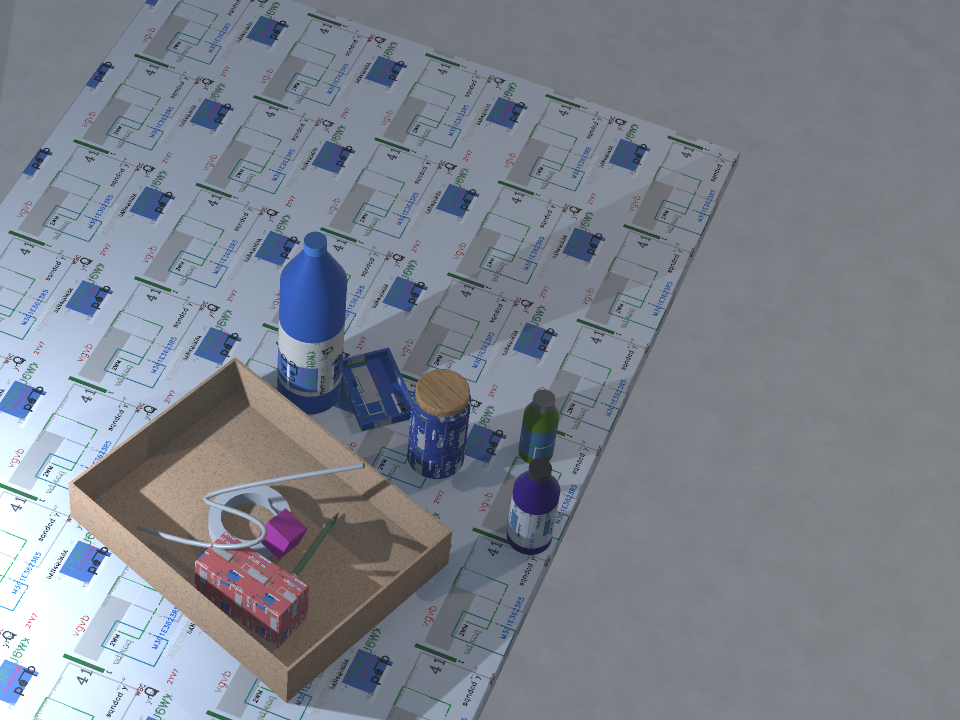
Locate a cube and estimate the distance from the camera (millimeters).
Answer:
(283,533), 3279 millimeters

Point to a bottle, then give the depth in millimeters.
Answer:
(539, 427), 3401 millimeters

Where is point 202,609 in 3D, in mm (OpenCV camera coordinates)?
(-350, 315, 3221)

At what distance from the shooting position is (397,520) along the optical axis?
11.076ft

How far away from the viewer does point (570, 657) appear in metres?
4.345

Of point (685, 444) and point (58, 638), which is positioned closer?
point (58, 638)

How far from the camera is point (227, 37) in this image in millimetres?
3930

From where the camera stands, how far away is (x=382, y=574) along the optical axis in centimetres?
333.1

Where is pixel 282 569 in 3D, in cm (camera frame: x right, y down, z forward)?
(-25.1, 26.6, 323.7)

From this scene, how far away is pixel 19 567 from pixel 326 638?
0.428m

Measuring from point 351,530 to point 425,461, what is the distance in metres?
0.137

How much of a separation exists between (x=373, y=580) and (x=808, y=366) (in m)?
1.670

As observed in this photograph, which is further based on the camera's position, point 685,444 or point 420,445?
point 685,444

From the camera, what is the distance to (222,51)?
3.911 metres

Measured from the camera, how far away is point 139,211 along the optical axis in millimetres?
3694

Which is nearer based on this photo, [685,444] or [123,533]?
[123,533]

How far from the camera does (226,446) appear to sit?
344.0cm

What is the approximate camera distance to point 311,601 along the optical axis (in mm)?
3296

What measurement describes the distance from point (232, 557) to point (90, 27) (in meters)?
2.216
